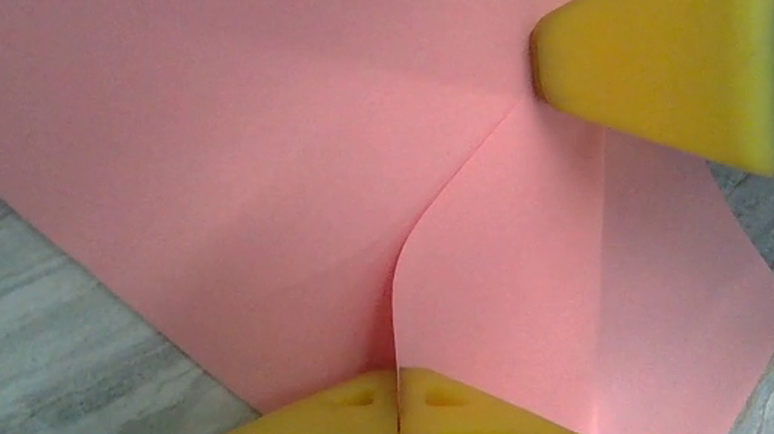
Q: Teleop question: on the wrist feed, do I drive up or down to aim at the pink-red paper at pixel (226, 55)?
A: up
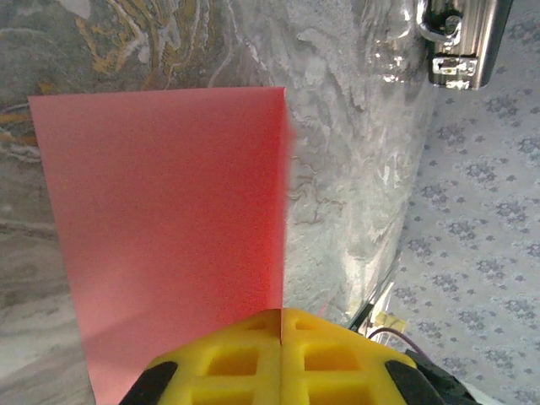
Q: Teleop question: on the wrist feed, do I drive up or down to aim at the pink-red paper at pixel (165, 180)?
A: up
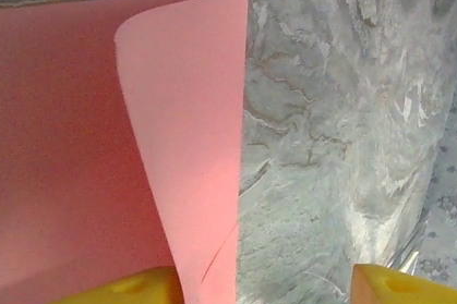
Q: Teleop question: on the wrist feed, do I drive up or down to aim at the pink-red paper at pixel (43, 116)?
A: up
